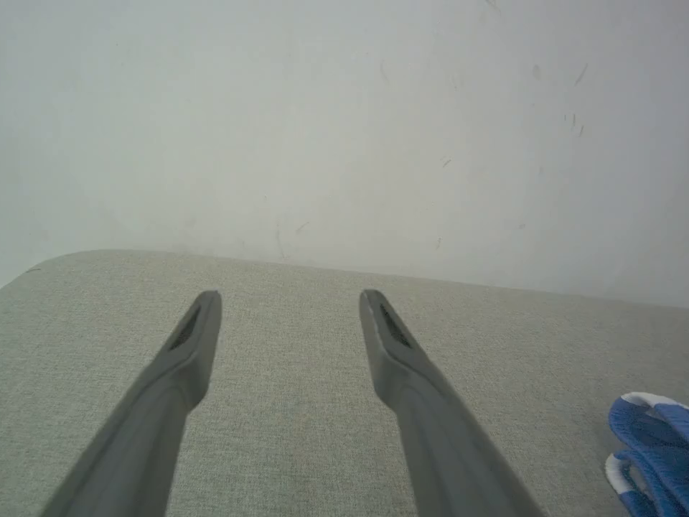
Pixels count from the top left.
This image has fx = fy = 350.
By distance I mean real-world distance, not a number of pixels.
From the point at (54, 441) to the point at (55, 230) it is 476 mm.
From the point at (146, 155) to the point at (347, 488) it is 489 mm.
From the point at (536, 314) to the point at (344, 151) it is 314 mm.
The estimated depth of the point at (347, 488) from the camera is 198 mm.
